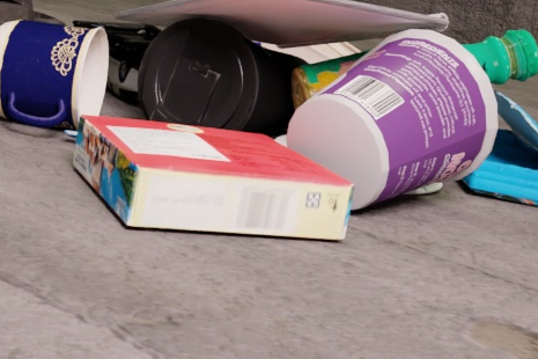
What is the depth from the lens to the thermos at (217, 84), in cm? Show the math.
Opposite edges: (140, 64), (298, 64)
Actual span across the view ≈ 14.1 cm
Apparent span = 298 - 140 = 158 px
Focal length ≈ 1060 px
Depth = focal length * actual span / apparent span = 1060 * 14.1 / 158 = 94.6 cm
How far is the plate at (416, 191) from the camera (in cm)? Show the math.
Opposite edges: (275, 140), (438, 191)
Actual span across the view ≈ 14.4 cm
Apparent span = sqrt((438 - 275)^2 + (191 - 140)^2) = 171 px
Depth = focal length * actual span / apparent span = 1060 * 14.4 / 171 = 89.3 cm
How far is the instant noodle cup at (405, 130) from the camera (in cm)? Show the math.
Opposite edges: (322, 166), (469, 51)
Actual span across the view ≈ 13.6 cm
Apparent span = sqrt((469 - 322)^2 + (166 - 51)^2) = 187 px
Depth = focal length * actual span / apparent span = 1060 * 13.6 / 187 = 77.1 cm
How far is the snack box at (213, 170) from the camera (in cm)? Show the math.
Opposite edges: (73, 165), (351, 200)
Actual span across the view ≈ 18.2 cm
Apparent span = sqrt((351 - 73)^2 + (200 - 165)^2) = 280 px
Depth = focal length * actual span / apparent span = 1060 * 18.2 / 280 = 68.9 cm
